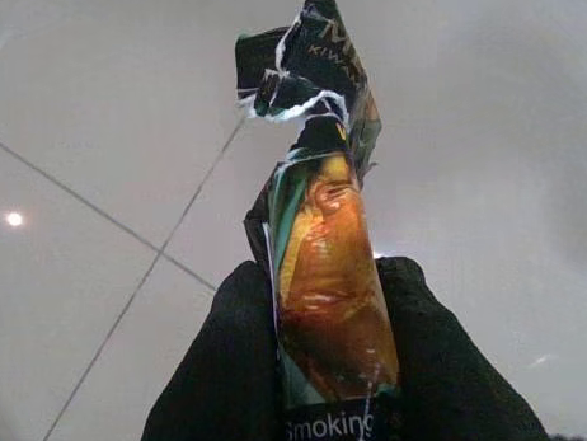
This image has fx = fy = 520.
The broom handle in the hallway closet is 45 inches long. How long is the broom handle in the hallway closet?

The broom handle is 45 inches long.

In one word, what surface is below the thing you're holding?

Floor

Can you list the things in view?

I can see a crumpled, torn packet, two black gripper fingers and a light tiled floor with dark grout lines.

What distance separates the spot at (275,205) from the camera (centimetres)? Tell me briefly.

7.9 centimeters.

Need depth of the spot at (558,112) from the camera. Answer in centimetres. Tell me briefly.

Depth: 60.4 centimeters.

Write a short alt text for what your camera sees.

A torn, crumpled dark packet with an orange picture on it is held between two black gripper fingers above a pale tiled floor.

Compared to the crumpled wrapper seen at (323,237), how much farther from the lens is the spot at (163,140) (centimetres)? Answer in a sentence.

That's about 61.3 centimeters.

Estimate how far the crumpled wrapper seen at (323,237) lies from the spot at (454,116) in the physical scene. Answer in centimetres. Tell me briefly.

Around 59.0 centimeters, point to point.

